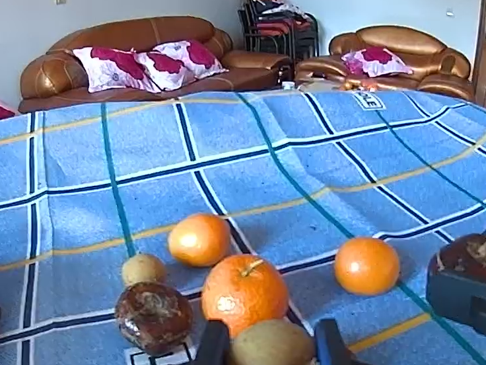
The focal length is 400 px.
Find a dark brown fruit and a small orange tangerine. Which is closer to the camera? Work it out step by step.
Dark brown fruit: at (155, 316), depth ~ 19.8 cm
Small orange tangerine: at (364, 266), depth ~ 23.6 cm
Comparison: 19.8 < 23.6
Answer: dark brown fruit
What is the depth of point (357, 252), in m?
0.24
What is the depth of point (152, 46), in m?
2.73
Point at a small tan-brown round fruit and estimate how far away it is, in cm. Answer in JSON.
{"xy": [269, 358], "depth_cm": 10.2}
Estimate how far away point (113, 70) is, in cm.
215.0
